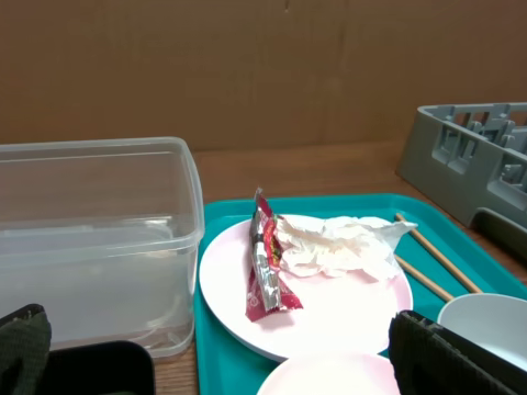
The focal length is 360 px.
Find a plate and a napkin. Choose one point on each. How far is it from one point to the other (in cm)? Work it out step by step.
Plate: at (354, 303), depth ≈ 31.9 cm
Napkin: at (334, 246), depth ≈ 34.7 cm
Gap in the image plane ≈ 4.8 cm
Depth gap = 34.7 - 31.9 = 2.8 cm
Distance = √(gap in the image plane² + depth gap²) = √(4.8² + 2.8²) = 5.6 cm
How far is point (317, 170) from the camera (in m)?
0.566
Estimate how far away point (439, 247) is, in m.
0.397
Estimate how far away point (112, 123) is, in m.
0.575
